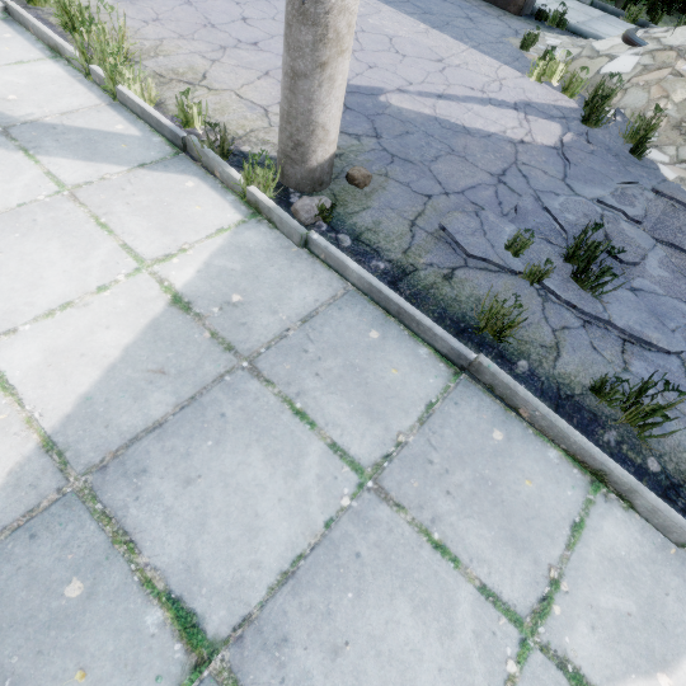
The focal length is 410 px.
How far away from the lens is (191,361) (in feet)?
7.88

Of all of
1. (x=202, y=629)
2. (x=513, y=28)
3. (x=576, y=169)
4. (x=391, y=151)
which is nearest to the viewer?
(x=202, y=629)

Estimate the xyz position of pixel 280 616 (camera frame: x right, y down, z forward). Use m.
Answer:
(-0.27, 1.18, 1.77)

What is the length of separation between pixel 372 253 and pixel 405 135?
205cm

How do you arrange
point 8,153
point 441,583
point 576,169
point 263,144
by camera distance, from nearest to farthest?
point 441,583 → point 8,153 → point 263,144 → point 576,169

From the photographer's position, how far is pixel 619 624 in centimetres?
198

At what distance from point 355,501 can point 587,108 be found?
19.9 ft

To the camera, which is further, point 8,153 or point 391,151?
point 391,151

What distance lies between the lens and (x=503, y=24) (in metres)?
7.64

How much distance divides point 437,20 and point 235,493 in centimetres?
843

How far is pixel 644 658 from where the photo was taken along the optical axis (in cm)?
191

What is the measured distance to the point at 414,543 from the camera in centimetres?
203

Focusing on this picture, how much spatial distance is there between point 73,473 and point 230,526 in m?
0.79

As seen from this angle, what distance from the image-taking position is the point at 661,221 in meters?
4.32

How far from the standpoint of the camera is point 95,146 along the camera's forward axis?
3393 mm

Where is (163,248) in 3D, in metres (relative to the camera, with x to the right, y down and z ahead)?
(-1.26, -0.67, 2.87)

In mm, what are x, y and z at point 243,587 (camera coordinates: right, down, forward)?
(-438, 1075, 1809)

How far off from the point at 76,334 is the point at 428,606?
236 centimetres

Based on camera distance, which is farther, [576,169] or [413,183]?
[576,169]

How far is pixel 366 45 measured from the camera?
19.0ft

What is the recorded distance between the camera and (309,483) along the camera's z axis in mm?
2116

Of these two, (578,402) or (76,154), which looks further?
(76,154)

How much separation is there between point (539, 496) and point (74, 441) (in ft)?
8.14
